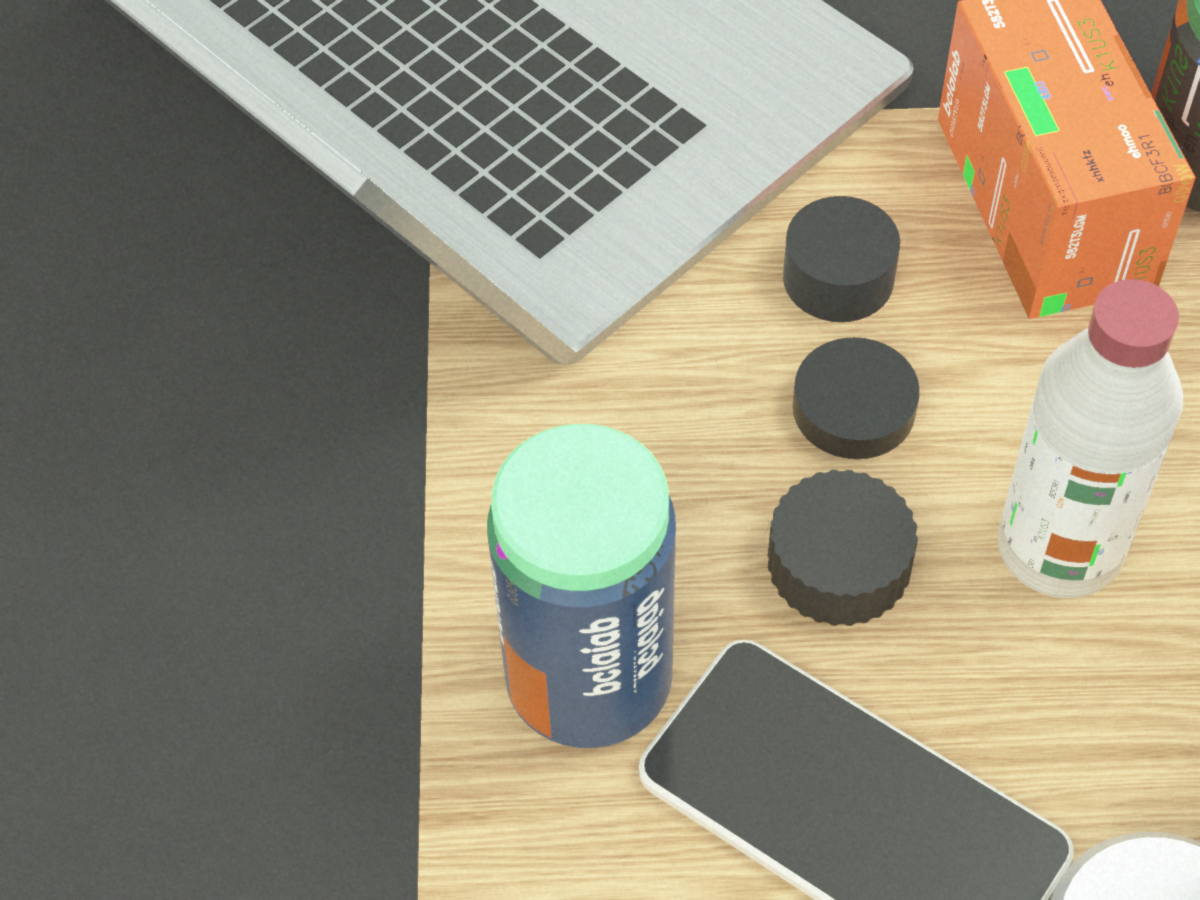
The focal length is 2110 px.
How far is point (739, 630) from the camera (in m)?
0.87
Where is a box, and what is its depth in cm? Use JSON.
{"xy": [1061, 149], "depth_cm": 90.4}
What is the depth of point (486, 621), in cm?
87.7
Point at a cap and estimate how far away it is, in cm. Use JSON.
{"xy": [855, 398], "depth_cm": 91.5}
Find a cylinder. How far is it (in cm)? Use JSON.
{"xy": [841, 258], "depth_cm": 94.2}
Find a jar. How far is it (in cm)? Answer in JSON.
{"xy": [584, 583], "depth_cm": 73.2}
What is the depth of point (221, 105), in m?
1.03
